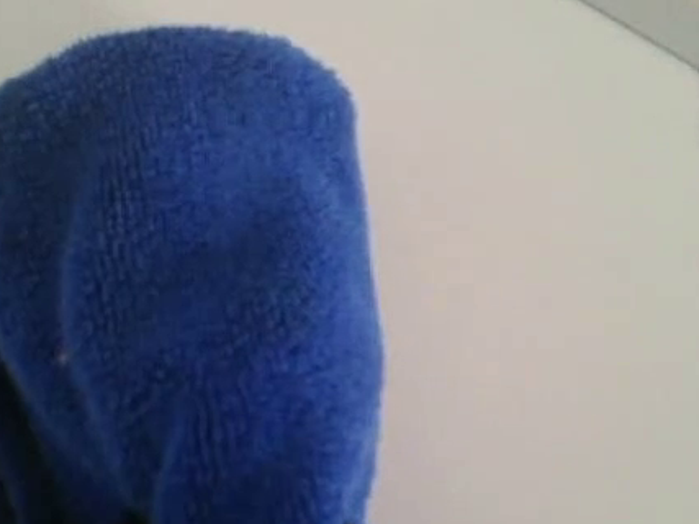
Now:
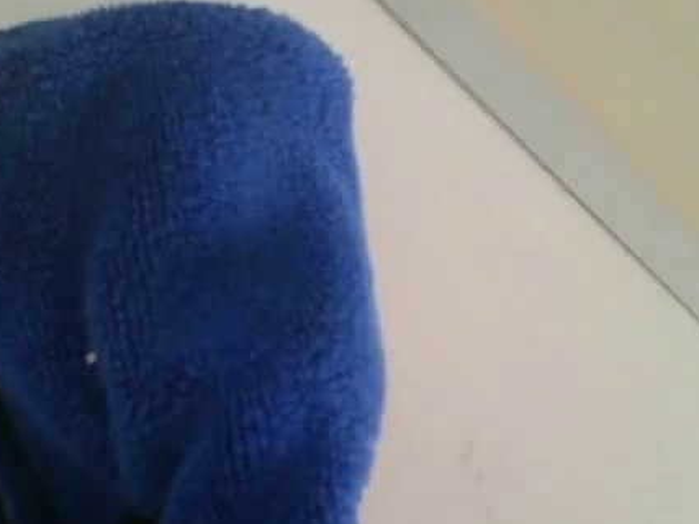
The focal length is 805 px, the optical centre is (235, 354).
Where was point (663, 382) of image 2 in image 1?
[558, 59]
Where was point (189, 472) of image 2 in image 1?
moved
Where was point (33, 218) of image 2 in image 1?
moved
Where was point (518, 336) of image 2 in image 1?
[382, 30]
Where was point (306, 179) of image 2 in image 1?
moved
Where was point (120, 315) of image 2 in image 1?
moved
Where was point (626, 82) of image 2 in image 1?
out of view
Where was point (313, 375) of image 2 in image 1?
moved
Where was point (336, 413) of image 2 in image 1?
moved
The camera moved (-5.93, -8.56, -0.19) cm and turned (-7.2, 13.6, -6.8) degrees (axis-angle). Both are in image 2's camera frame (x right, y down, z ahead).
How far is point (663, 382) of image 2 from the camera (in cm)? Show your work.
Same point in image 1: (558, 59)
Lens distortion: small
Without the rotation = (558, 59) rotated by (7.2, -13.6, 6.8) degrees = (400, -7)
Disparity in y = -7 - 382 = -389 px
Pixels from centre = -7 - 354 = -361 px
Depth = (focal length × move down - pixels from centre × move ahead) / disparity = (805 × (-8.56) - (-361) × (-0.19)) / (-389) = (-6890.8 - 68.59) / (-389) = -6959.39 / (-389) = 17.9 cm
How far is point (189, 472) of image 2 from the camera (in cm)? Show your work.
Same point in image 1: it moved, so can't triangulate
Depth by eye ≈ 8.8 cm
